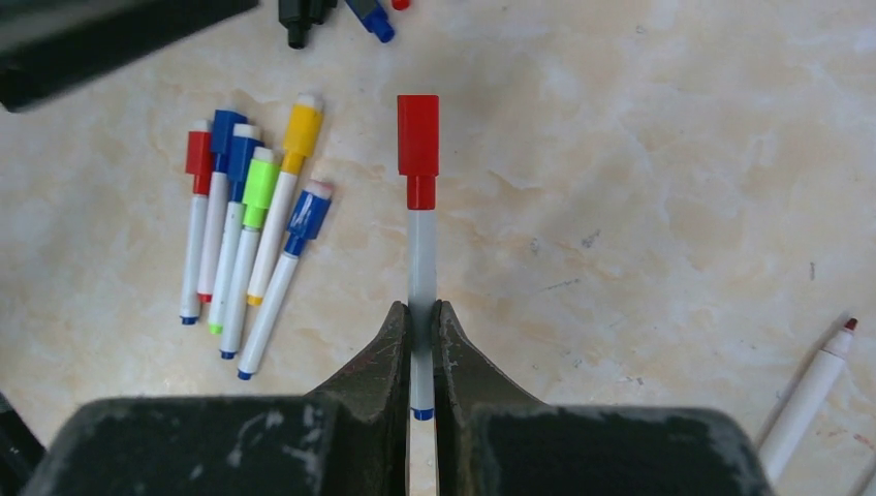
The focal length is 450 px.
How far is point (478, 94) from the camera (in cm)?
21.8
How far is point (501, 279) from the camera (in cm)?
21.5
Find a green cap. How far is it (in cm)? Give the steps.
Location: (262, 175)
Opposite edges: (250, 227), (269, 150)
Size in the image = √((269 - 250)² + (227 - 150)²) = 79 px
True size ≈ 4.2 cm
Depth = focal length × true size / size in the image = 450 × 4.2 / 79 = 23.9 cm
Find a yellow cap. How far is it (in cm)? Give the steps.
Location: (305, 119)
Opposite edges: (290, 173), (312, 95)
Size in the image = √((312 - 290)² + (173 - 95)²) = 81 px
True size ≈ 4.2 cm
Depth = focal length × true size / size in the image = 450 × 4.2 / 81 = 23.3 cm
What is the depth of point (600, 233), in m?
0.206
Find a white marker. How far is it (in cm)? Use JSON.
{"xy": [822, 372], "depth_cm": 18.0}
